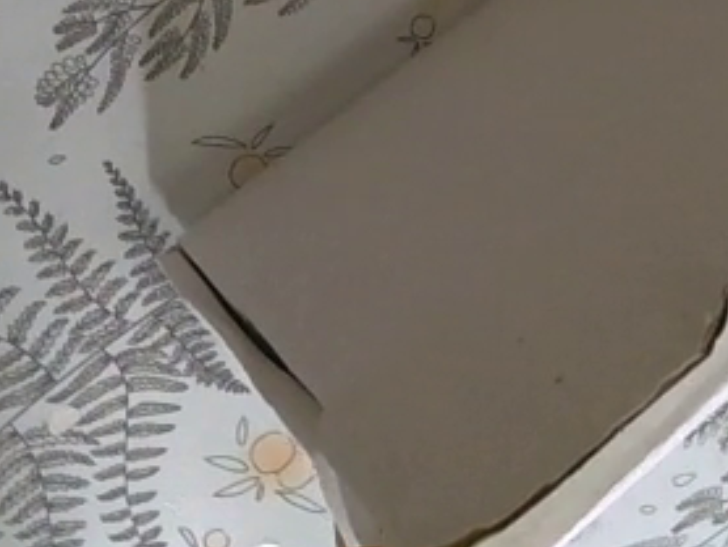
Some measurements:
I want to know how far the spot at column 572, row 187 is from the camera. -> 13.2cm
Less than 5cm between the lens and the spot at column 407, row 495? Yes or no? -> No
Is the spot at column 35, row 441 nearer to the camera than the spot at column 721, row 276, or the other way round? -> The spot at column 721, row 276
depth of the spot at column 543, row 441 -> 9.7cm
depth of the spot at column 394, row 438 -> 10.9cm
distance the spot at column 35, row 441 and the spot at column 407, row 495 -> 14.7cm
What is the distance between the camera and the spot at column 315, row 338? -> 13.5cm
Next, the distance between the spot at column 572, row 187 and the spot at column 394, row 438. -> 4.4cm
